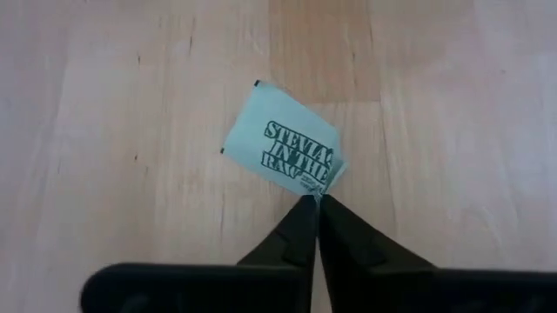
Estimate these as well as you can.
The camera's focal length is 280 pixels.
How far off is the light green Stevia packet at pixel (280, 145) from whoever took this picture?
10.7 centimeters.
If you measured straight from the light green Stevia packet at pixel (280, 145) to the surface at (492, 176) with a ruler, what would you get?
8.1 centimeters.
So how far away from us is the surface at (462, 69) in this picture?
11.4 centimeters.
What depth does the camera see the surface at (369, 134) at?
10.9 centimeters.
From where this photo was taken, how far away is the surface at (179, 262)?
10.1 centimeters.
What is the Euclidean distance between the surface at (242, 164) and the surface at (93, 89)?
7.0 centimeters.
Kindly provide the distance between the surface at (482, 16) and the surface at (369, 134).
7.2 centimeters.
